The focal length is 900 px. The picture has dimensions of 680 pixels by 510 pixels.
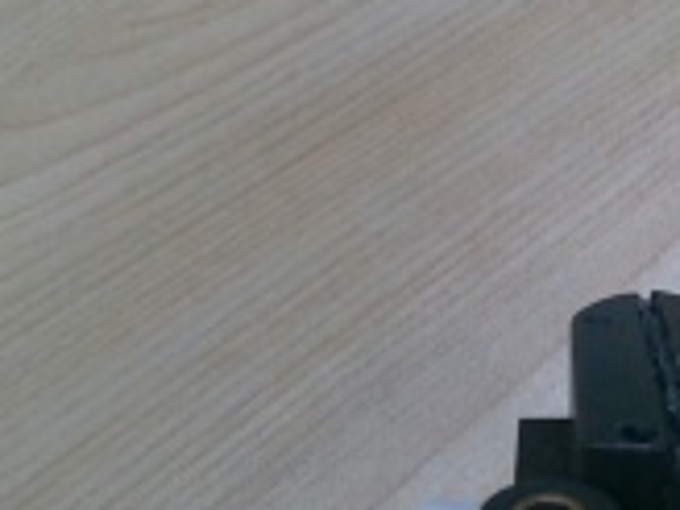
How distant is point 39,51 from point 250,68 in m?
0.041

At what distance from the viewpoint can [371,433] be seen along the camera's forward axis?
137 millimetres

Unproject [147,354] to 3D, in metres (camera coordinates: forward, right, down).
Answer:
(0.153, -0.029, 0.016)

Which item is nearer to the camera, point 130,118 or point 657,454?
point 657,454

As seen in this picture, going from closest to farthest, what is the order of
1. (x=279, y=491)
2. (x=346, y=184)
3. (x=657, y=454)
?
(x=657, y=454) → (x=279, y=491) → (x=346, y=184)

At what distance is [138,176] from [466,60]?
60mm

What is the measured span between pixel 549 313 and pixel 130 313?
0.068m

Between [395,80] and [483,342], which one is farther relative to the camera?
[395,80]

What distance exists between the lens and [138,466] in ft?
0.476

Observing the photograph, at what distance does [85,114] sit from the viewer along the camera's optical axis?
0.178 meters

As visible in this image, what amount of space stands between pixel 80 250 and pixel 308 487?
0.059 m

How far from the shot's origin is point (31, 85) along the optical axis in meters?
0.184

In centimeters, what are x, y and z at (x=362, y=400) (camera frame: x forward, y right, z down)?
(14.0, 0.4, 2.2)

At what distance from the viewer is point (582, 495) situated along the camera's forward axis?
7.1 centimetres

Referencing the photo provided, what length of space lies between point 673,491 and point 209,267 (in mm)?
99

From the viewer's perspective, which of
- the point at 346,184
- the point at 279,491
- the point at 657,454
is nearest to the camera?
the point at 657,454

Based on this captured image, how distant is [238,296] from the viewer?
153 mm

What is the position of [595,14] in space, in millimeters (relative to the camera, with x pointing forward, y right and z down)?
(159, 46, -43)

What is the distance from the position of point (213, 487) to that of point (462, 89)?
0.255 ft

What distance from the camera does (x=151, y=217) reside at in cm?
16.4

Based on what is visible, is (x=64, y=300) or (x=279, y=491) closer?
(x=279, y=491)

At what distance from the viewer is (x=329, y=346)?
145mm

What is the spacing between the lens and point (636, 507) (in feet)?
0.239
